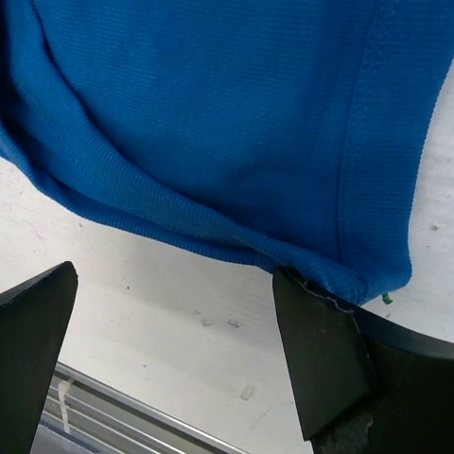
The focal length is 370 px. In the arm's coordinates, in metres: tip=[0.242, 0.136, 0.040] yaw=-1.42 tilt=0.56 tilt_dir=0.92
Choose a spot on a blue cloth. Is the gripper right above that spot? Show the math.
Blue cloth: at (244, 131)
Spot straight below the gripper: (192, 250)
Error right in the image ≈ 0.018 m
Error up in the image ≈ 0.054 m
Image right, in the arm's axes = (cos(yaw), sin(yaw)) = (cos(-1.42), sin(-1.42)) = (0.150, -0.989)
Image up, in the arm's axes = (-sin(yaw), cos(yaw)) = (0.989, 0.150)
Move = error right · image right + error up · image up = 0.018 · (0.150, -0.989) + 0.054 · (0.989, 0.150) = (0.056, -0.010) m
New position = tip + move = (0.242, 0.136) + (0.056, -0.010) = (0.298, 0.126) m
Distance to move = √(0.056² + (-0.010)²) = 0.057 m
Lined up (within 0.02 m)? 0.057 ≥ 0.02, so no
